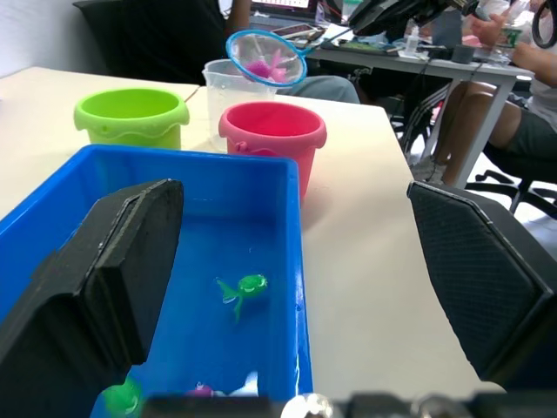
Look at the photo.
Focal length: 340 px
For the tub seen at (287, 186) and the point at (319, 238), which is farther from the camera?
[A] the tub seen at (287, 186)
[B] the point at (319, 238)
B
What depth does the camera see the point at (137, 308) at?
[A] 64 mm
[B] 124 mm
A
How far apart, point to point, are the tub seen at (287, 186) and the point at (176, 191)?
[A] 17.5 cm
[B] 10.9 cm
A
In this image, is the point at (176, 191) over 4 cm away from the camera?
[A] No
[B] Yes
B
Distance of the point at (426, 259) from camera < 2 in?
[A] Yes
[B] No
B
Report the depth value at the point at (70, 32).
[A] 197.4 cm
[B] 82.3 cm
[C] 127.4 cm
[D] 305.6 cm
B
